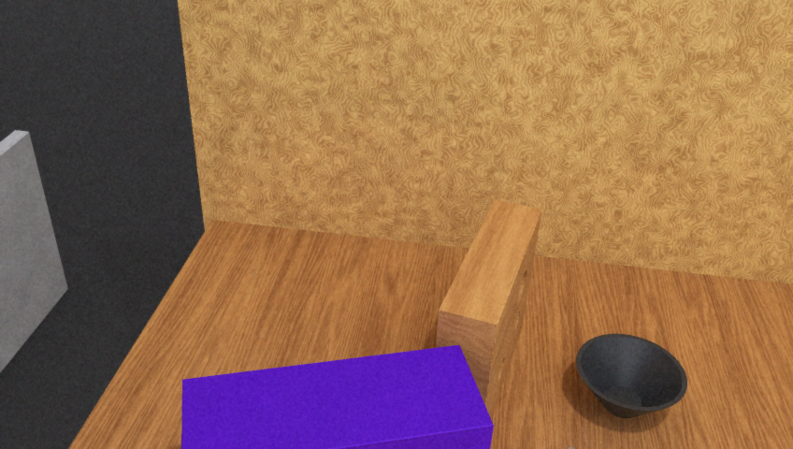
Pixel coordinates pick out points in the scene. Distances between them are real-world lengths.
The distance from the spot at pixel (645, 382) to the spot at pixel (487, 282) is 211 mm.
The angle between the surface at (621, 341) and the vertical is 36°.
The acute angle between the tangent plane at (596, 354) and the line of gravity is 36°.
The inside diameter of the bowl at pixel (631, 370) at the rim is 89 mm.
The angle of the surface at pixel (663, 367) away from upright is 35°.
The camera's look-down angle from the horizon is 33°.
